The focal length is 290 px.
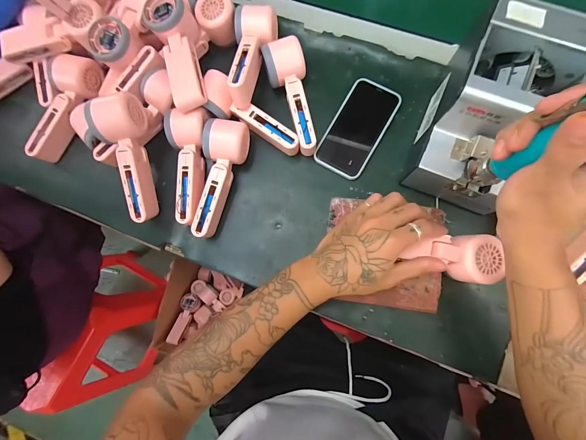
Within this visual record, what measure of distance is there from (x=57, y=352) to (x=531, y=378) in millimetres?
808

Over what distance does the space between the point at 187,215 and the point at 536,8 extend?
44.9cm

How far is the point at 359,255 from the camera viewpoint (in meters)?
0.312

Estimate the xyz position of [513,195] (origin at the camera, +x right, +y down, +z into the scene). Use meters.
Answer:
(0.175, -0.019, 0.232)

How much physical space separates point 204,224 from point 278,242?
0.106 meters

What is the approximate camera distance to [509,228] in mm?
257

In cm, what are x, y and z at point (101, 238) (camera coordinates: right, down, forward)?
(-53.0, 5.0, 81.2)

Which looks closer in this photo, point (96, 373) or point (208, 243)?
point (208, 243)

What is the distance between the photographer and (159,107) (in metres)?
0.417

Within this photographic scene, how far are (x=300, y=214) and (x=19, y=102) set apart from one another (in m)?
0.511

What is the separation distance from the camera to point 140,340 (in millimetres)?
1176

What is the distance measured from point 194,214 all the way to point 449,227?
1.172 feet

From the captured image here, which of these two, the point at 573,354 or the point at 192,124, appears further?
the point at 192,124

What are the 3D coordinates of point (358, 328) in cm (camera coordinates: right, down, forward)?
(8.9, 14.7, 39.7)

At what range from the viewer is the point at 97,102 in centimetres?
35.6

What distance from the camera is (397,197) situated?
33.7 centimetres

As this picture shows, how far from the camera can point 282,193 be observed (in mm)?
432

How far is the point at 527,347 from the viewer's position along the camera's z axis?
281 mm

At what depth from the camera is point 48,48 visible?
1.359 feet

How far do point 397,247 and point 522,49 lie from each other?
0.248 metres

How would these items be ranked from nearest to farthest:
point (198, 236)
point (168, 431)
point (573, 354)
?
point (573, 354) → point (168, 431) → point (198, 236)

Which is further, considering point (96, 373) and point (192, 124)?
point (96, 373)

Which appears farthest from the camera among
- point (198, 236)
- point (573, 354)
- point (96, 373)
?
point (96, 373)
